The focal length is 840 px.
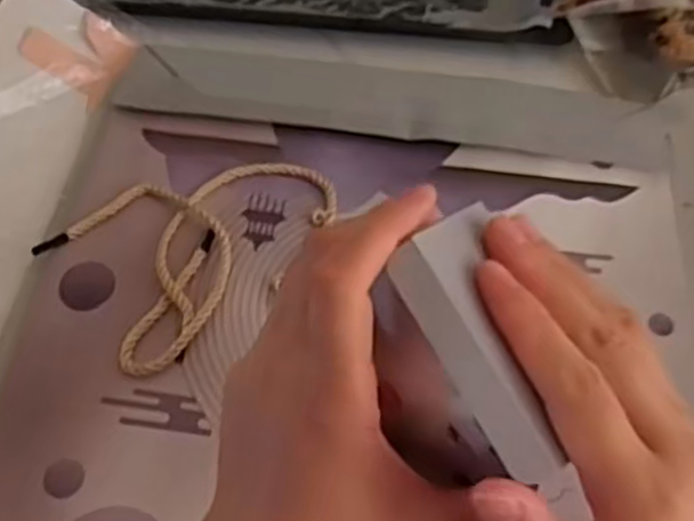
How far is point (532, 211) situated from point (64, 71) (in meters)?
0.299

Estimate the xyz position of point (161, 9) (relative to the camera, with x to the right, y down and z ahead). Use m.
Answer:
(-0.131, -0.177, 0.584)

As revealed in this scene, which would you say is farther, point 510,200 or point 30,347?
point 510,200

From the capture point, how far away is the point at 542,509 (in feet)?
0.823

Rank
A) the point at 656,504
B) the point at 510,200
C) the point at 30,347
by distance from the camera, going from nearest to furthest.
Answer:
the point at 656,504, the point at 30,347, the point at 510,200

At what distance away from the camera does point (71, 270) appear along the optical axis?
0.443 metres

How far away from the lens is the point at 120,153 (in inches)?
19.44

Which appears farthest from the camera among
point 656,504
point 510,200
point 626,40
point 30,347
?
point 626,40

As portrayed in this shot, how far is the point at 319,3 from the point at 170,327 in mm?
296

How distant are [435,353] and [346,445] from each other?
1.60 inches

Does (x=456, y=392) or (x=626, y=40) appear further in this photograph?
(x=626, y=40)

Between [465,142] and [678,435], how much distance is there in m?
0.276

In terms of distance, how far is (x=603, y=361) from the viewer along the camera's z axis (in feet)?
0.879

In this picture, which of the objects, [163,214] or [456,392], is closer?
[456,392]

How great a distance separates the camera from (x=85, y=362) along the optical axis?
41.7cm

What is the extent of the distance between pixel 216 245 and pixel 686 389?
9.98 inches

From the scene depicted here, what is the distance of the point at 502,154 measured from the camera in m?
0.507

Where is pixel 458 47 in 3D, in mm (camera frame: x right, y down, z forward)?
(78, -151, 592)

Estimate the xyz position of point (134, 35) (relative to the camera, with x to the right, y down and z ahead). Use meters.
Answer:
(-0.143, -0.150, 0.553)

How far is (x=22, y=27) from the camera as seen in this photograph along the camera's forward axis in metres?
0.515

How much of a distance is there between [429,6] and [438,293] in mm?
400

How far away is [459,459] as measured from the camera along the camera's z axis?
28.3cm

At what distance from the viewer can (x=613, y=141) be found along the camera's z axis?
0.517 metres
